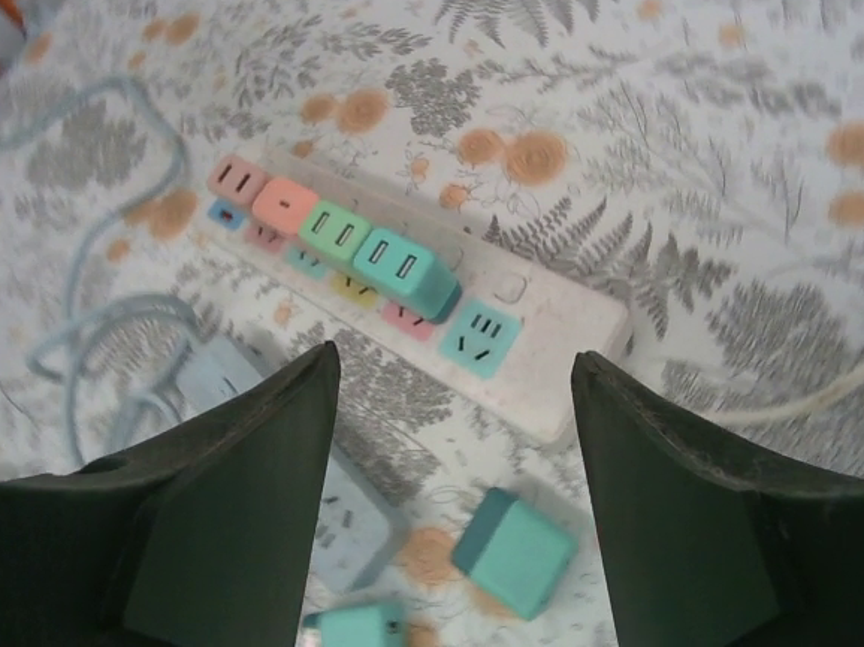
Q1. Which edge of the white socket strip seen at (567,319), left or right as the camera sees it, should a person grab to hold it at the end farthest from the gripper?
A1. Right.

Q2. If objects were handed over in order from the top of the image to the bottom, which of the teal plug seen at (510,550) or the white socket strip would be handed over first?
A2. The white socket strip.

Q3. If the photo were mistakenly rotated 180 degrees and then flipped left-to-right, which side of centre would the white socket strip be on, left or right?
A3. Right.

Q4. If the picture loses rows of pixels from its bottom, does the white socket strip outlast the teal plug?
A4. Yes.

